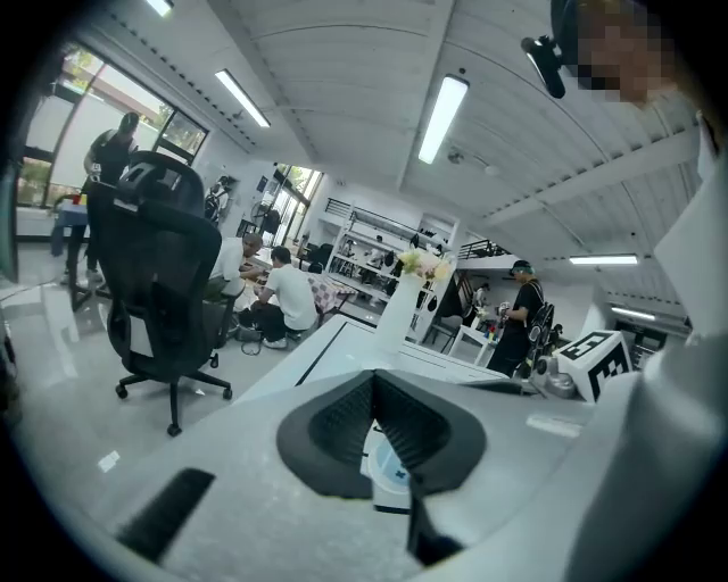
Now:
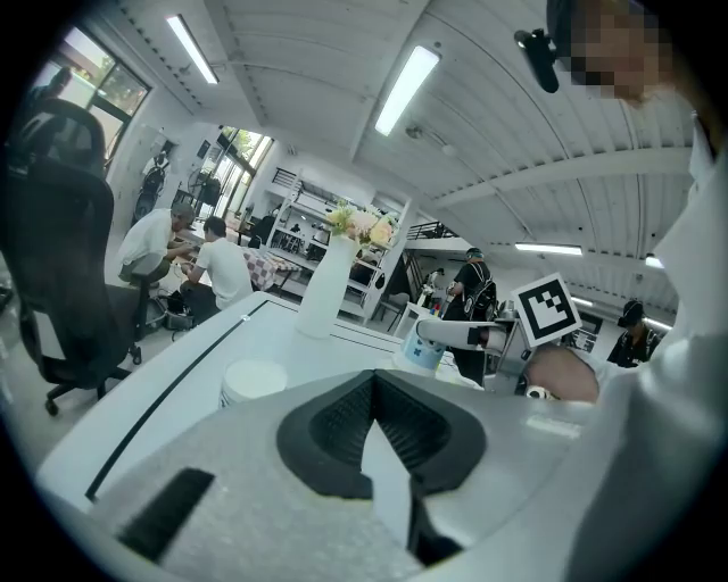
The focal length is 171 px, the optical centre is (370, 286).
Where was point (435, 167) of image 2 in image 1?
[480, 187]
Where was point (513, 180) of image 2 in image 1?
[558, 191]
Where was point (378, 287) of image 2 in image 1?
[430, 309]
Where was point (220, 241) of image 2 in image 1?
[286, 267]
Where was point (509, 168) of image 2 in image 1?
[552, 180]
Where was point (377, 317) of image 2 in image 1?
[428, 340]
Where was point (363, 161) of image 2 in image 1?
[410, 188]
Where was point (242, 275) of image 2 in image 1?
[307, 297]
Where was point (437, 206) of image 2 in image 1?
[486, 224]
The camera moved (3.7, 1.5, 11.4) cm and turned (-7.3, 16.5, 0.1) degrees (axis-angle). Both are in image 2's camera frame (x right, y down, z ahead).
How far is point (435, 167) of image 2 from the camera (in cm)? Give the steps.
Match in image 1: (480, 187)
Lens distortion: too large to triangulate
Estimated depth ~ 236.0 cm
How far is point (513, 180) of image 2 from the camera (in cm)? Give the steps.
Match in image 1: (558, 191)
Lens distortion: too large to triangulate
Estimated depth ~ 161.3 cm
